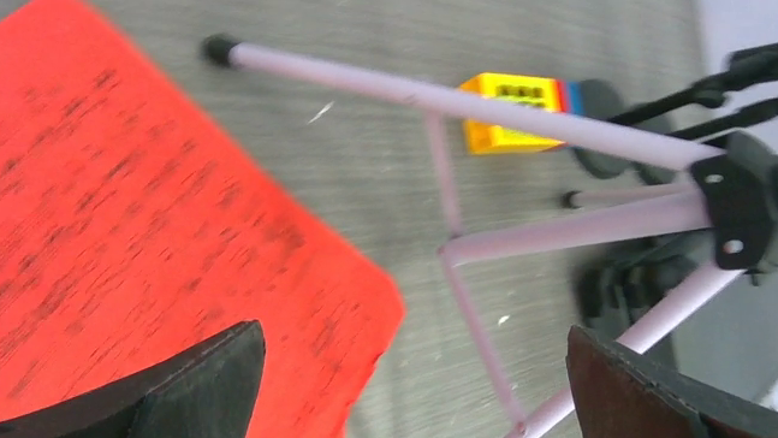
* **required lateral move for the yellow block:** right
* **L/R of the red sheet-music page w.r.t. gripper:** left
* **camera-to-yellow block distance (centimetres):** 48.9
* **the red sheet-music page approach depth from the jaw tips (centimetres):** 12.3
